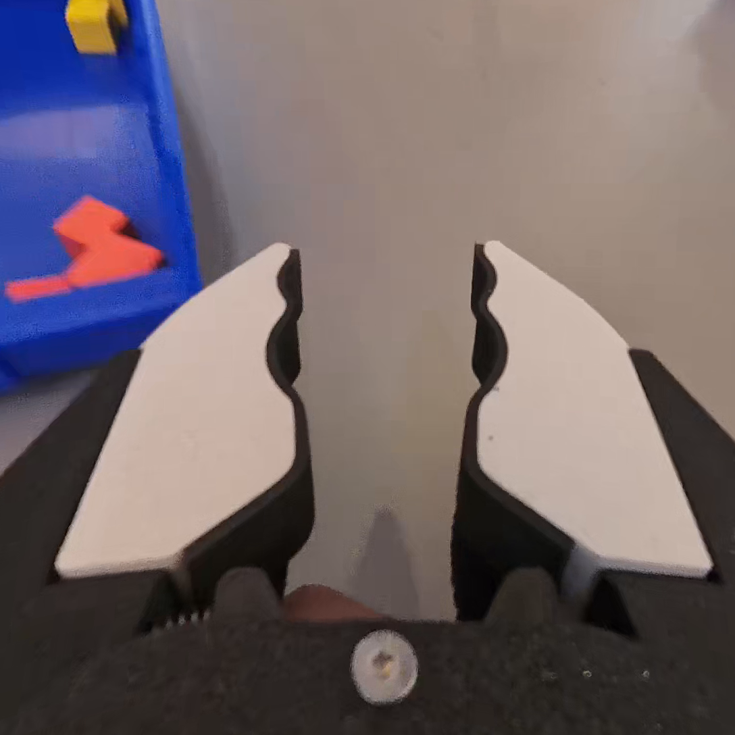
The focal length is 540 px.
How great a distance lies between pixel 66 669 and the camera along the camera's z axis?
0.192ft

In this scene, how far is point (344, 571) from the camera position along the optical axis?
0.643 feet

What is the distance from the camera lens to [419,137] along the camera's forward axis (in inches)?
11.25

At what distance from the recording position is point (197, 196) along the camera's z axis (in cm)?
25.7

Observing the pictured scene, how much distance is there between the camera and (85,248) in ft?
0.697

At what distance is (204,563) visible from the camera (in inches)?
2.67

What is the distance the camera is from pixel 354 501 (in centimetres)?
20.5

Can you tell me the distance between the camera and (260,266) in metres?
0.114

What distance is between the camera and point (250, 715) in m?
0.051
